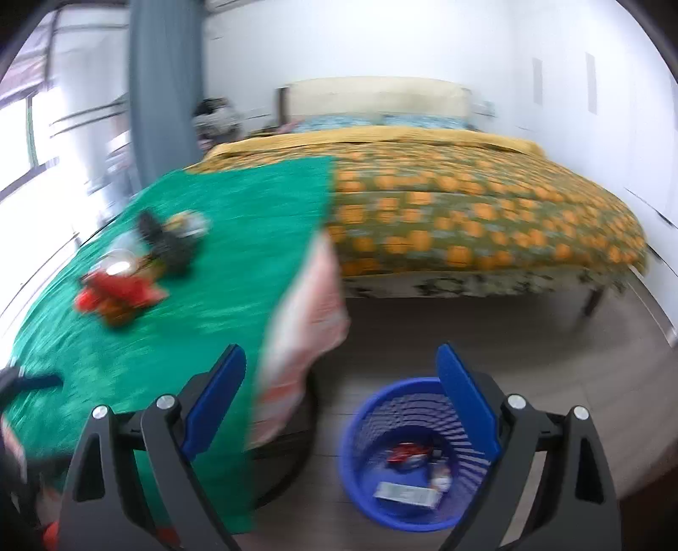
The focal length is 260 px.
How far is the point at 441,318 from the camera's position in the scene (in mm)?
840

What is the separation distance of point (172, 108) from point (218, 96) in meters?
0.86

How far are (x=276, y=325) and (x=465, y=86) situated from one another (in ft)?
9.03

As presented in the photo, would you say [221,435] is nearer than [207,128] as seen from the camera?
Yes

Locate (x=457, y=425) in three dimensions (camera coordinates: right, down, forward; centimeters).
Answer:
(22.6, 27.5, 40.5)

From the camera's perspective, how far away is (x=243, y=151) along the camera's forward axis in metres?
1.10

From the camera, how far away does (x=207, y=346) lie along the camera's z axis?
197mm

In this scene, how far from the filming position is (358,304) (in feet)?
3.06

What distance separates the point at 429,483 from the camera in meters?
0.41

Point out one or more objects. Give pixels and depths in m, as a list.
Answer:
- bed (466, 204): 0.518 m
- striped pink cloth (305, 339): 0.229 m
- blue basket (382, 488): 0.392 m
- tabletop (237, 254): 0.325 m

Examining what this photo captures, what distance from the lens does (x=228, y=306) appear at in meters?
0.24

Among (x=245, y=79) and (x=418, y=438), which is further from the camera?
(x=245, y=79)

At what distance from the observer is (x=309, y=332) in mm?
238

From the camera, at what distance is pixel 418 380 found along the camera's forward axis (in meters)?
0.39

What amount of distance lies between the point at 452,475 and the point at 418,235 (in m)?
0.52

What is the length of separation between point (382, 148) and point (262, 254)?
0.78m

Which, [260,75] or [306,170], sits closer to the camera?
[306,170]

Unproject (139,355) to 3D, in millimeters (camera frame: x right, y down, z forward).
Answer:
(-191, 71, 188)
